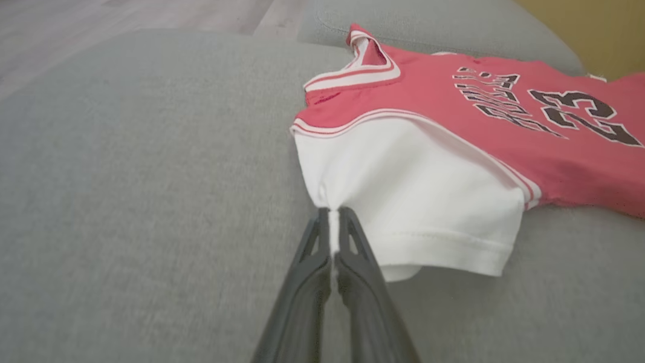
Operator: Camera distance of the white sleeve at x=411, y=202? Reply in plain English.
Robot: Around 0.142 meters.
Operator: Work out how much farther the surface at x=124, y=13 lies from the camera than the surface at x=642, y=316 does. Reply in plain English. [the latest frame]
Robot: Around 1.166 meters, I think.
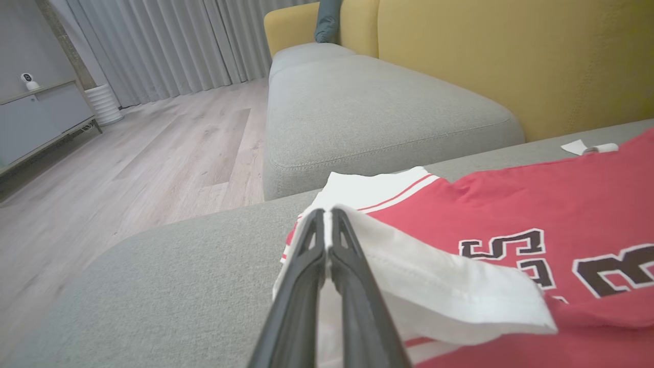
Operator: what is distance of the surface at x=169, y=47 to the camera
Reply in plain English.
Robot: 2.890 meters or so.
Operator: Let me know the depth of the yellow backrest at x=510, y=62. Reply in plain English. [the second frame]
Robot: Roughly 0.541 meters.
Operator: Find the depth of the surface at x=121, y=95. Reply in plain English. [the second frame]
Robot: I'd estimate 3.065 meters.
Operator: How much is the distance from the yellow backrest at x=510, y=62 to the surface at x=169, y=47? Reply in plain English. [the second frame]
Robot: About 3.571 meters.
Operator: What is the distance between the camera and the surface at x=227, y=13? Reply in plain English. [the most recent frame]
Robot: About 2.817 meters.
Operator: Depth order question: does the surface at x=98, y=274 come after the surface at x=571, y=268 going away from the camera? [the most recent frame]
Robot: Yes.
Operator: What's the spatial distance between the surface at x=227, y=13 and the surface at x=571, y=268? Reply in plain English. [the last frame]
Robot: My estimate is 3.647 meters.
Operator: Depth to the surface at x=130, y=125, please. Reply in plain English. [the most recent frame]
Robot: 2.309 meters.
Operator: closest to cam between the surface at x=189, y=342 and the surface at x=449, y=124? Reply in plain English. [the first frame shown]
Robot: Should be the surface at x=189, y=342.
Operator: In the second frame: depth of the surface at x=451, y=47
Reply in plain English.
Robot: Its depth is about 0.730 meters.
